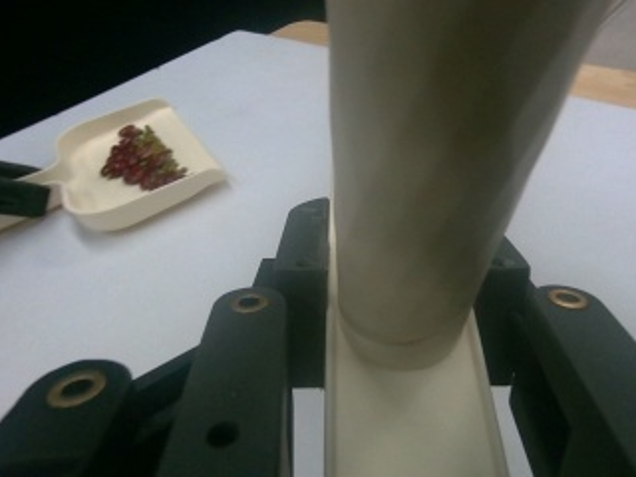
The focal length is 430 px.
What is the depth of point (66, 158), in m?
0.36
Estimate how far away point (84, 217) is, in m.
0.29
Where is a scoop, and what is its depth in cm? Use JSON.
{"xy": [92, 136], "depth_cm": 39.4}
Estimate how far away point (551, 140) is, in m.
0.29
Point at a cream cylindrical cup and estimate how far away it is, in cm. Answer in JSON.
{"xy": [414, 207], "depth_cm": 5.4}
